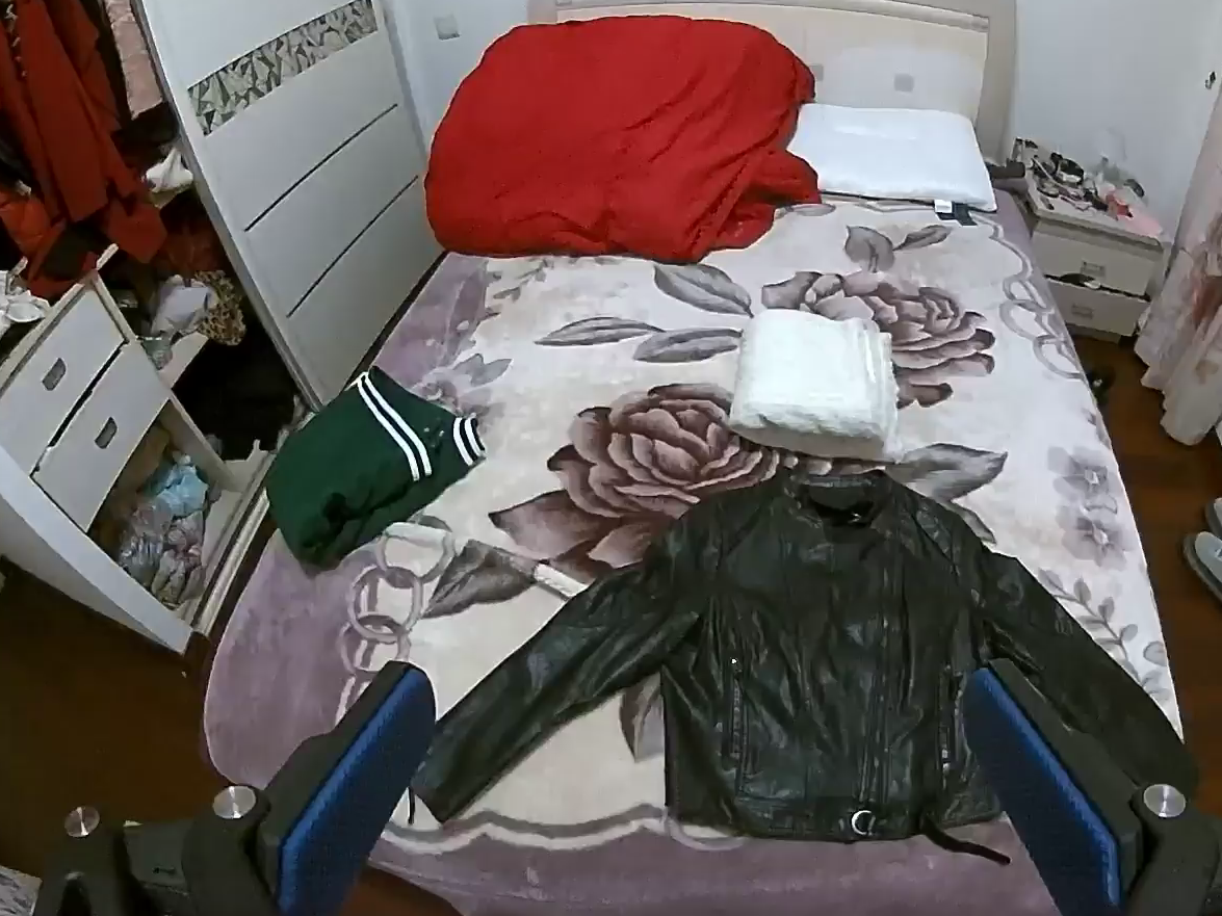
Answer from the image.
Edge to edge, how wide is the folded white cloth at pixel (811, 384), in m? Roughly 0.239 meters
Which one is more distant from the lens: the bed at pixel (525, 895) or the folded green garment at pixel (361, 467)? The folded green garment
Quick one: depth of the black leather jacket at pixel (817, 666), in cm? Roughly 69.8 centimeters
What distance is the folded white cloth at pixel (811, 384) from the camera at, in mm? Roughly 892 millimeters
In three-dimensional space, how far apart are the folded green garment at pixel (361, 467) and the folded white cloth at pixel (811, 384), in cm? Roughly 67.2 centimeters
